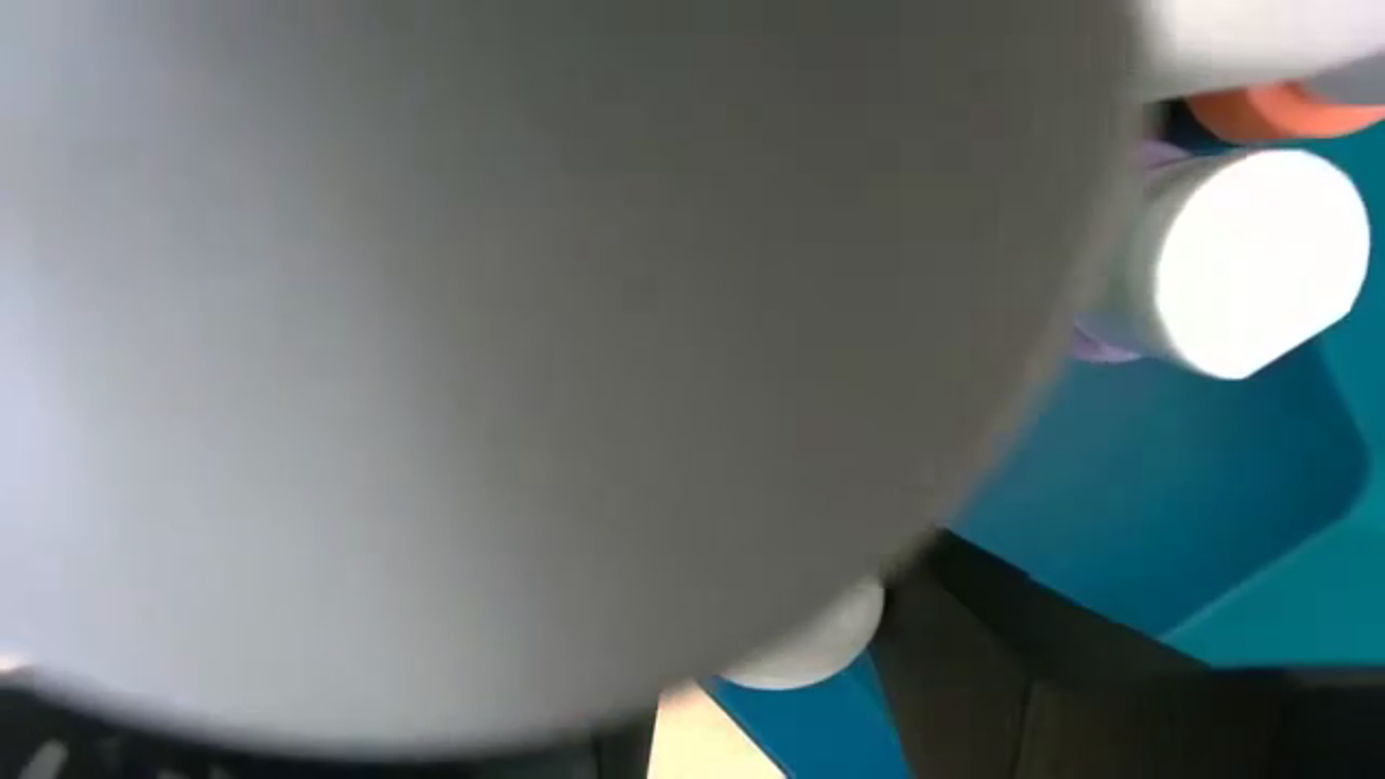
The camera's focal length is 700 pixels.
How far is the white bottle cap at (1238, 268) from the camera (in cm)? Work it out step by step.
Physical size ≈ 2.7 cm
Edges: (1187, 369), (1299, 149)
Size in the image = √((1299 - 1187)² + (369 - 149)²) = 247 px
Distance from the camera = focal length · physical size / size in the image = 700 · 2.7 / 247 = 7.7 cm
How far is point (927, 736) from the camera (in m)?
0.079
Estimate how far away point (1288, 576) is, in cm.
21.4
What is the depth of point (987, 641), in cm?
6.5
